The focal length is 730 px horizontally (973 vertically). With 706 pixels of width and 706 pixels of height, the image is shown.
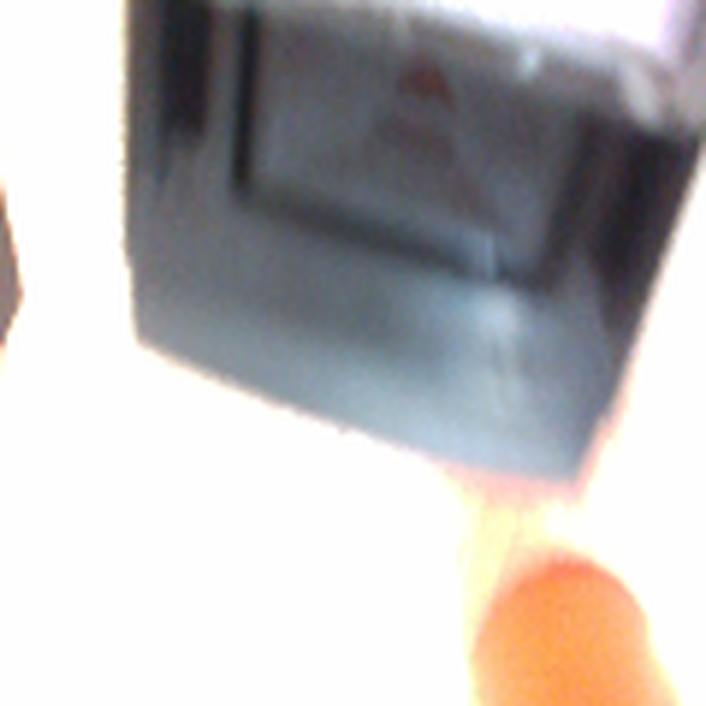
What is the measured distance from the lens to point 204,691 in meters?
0.22

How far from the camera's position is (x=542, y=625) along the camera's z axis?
0.620 feet

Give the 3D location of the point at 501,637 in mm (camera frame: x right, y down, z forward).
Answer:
(39, 56, 195)

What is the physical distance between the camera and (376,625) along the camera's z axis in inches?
8.20

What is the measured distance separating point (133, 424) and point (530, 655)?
11.3 cm

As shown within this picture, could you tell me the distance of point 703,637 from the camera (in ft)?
0.65

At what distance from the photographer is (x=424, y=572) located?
201 mm

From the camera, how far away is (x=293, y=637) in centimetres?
21.3

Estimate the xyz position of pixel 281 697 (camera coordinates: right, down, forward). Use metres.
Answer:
(-0.021, 0.077, 0.219)

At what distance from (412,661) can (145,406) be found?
9.2 cm

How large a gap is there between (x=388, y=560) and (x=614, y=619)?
0.06 meters

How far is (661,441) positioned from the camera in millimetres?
182

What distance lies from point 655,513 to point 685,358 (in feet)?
0.11

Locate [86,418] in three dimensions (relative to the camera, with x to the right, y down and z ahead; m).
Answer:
(-0.072, 0.013, 0.198)

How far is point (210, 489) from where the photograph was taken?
20.0cm

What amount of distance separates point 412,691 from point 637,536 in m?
0.07

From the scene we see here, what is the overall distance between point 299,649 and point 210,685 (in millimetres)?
30

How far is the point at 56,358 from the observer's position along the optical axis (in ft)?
0.63
